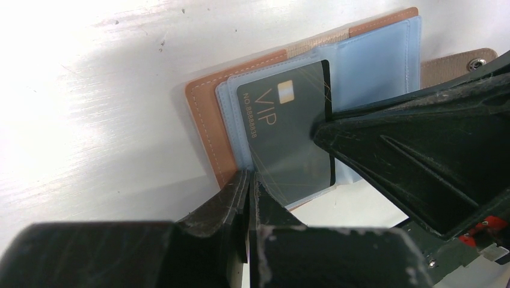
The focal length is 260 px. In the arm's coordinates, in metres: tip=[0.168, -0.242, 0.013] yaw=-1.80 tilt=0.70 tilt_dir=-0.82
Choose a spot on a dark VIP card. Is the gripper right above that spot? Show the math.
Dark VIP card: at (285, 99)
Going straight down, the gripper lands at: (246, 171)
Offset right in the image ≈ 0.022 m
Offset up in the image ≈ 0.042 m
Image right, in the arm's axes = (cos(yaw), sin(yaw)) = (cos(-1.80), sin(-1.80)) = (-0.227, -0.974)
Image up, in the arm's axes = (-sin(yaw), cos(yaw)) = (0.974, -0.227)
Move = offset right × image right + offset up × image up = 0.022 × (-0.227, -0.974) + 0.042 × (0.974, -0.227) = (0.036, -0.031) m
Goal = tip + move = (0.168, -0.242) + (0.036, -0.031) = (0.204, -0.273) m
Length of the move = √(0.036² + (-0.031)²) = 0.048 m
Lined up (within 0.02 m)? 0.048 ≥ 0.02, so no
